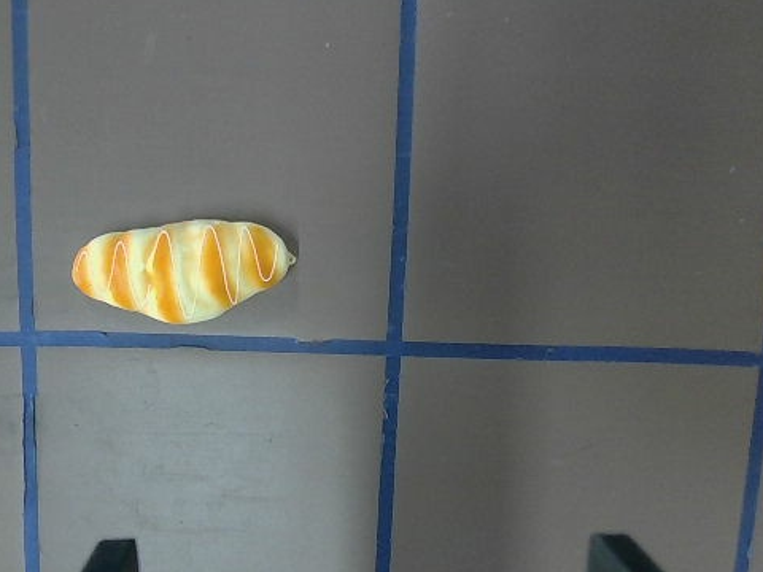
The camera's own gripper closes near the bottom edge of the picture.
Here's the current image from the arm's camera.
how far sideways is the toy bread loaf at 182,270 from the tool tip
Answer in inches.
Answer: left by 3.7 in
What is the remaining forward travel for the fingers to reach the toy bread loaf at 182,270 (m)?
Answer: 0.295 m
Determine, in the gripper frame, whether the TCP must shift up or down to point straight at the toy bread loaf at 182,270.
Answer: up
